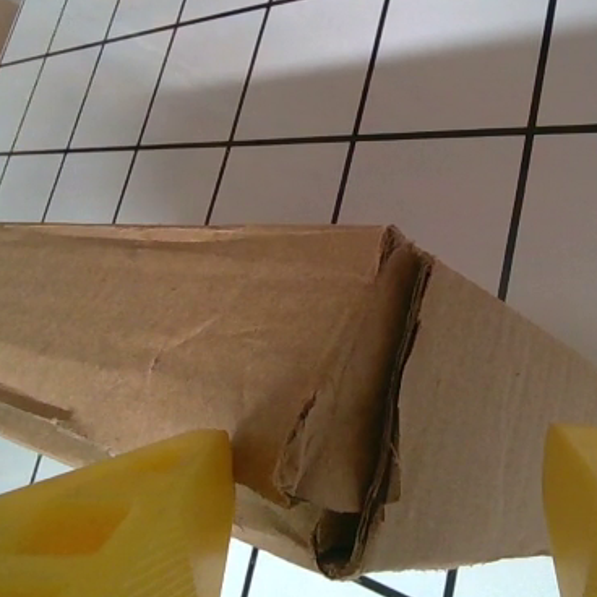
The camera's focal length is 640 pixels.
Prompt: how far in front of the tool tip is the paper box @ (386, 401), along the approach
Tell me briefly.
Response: The approach-axis offset between the TCP and the paper box @ (386, 401) is 0.013 metres.

